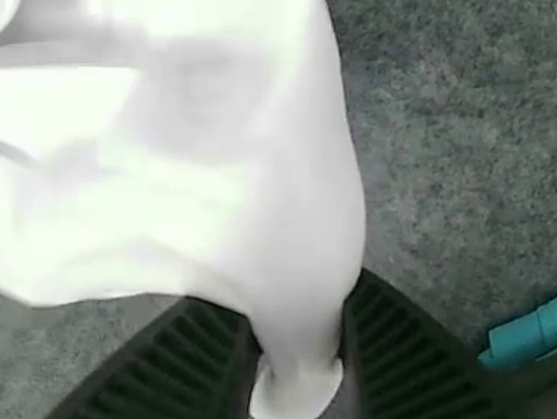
[request] how far is it the point at (49,377) to the point at (143,300)
In cm, please. No need to be exact.
[reply] 4
[request] What distance is the point at (143,300) from the camera at, in cm? No need to be exact.
[reply] 24
[request] Range to the point at (119,308), in cm? No need to be exact.
[reply] 24
[request] Please estimate how far the point at (119,308) lies from the point at (371,377). In cm, please. No need to be exact.
[reply] 16
[request] Give me the range from the camera to the point at (371,377). In cm, please. No need to be exact.
[reply] 10
